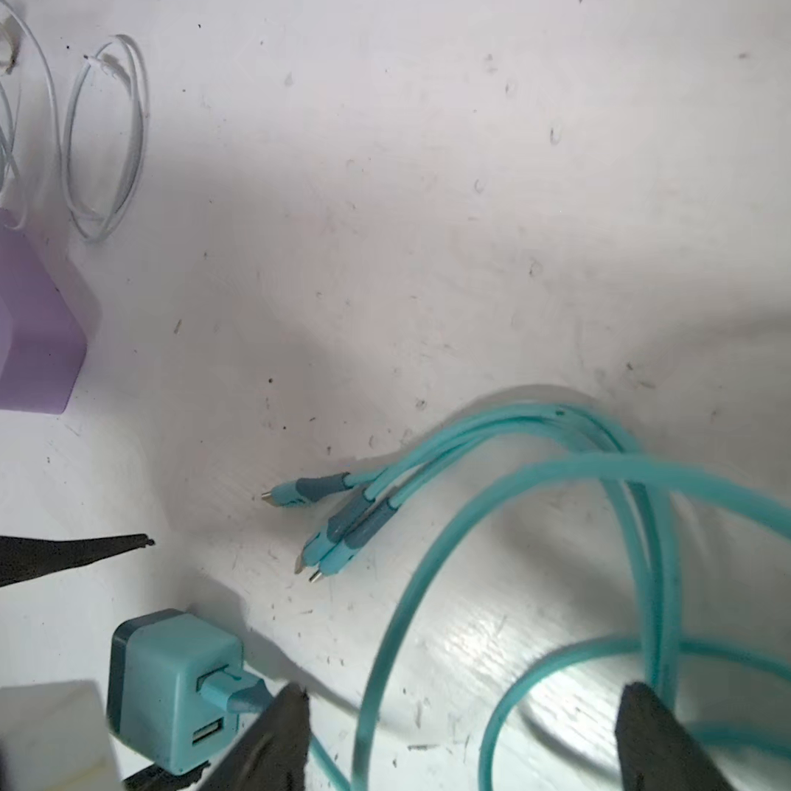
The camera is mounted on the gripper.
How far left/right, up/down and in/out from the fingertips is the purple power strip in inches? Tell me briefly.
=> Estimate: 8.4 inches left, 0.6 inches up and 6.8 inches forward.
